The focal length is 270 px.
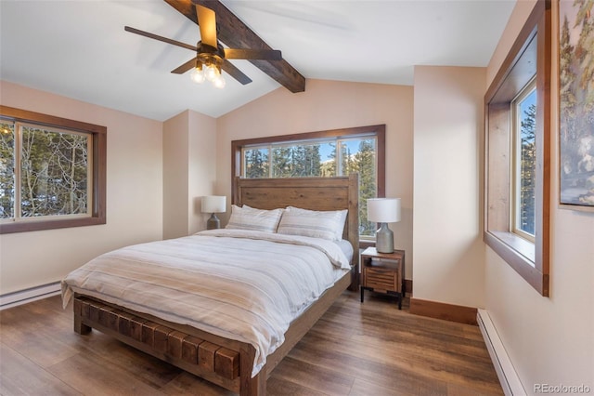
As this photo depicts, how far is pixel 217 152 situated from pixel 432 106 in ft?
11.4

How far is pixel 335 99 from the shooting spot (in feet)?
12.3

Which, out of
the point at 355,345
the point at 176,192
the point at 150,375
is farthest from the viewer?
the point at 176,192

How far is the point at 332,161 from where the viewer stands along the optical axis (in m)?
3.93

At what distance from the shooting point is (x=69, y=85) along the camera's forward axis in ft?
10.5

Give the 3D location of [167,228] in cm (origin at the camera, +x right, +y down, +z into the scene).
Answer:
(-217, 51, 453)

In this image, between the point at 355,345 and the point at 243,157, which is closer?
the point at 355,345

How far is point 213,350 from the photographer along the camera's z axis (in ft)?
5.16

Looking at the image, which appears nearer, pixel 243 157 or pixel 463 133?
pixel 463 133

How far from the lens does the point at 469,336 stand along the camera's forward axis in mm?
2354

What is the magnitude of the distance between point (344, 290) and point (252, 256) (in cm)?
151

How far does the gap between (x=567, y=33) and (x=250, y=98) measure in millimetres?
3875

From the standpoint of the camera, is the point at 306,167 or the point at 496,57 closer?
the point at 496,57

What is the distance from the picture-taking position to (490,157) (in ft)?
7.86

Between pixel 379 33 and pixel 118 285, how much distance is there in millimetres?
2891

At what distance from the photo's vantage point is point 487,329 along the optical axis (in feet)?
7.22

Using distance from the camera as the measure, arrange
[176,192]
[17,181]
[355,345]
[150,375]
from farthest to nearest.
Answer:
[176,192] > [17,181] > [355,345] > [150,375]

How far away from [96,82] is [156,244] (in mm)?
2166

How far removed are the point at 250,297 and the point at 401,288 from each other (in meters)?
1.92

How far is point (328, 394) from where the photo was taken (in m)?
1.67

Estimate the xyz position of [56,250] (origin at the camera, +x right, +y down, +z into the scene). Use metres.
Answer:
(-3.01, 0.65, 3.37)

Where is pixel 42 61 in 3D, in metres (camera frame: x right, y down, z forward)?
(-2.60, -1.39, 2.75)

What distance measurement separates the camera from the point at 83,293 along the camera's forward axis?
2.24m
